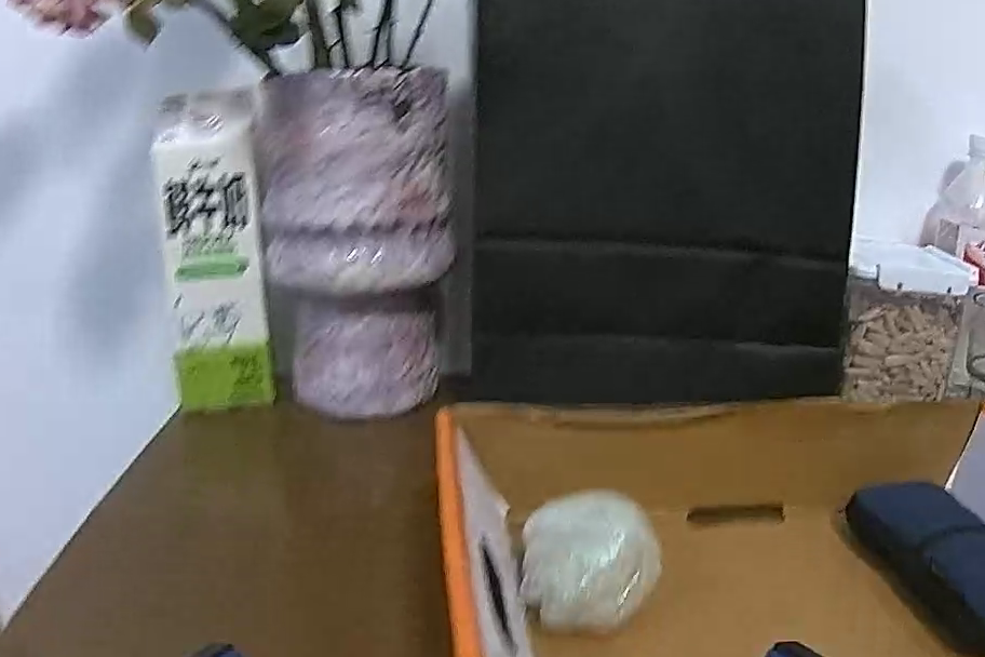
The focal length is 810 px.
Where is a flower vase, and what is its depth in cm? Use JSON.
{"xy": [351, 144], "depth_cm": 47.2}
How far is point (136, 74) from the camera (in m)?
0.565
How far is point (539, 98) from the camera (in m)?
0.475
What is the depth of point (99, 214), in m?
0.615
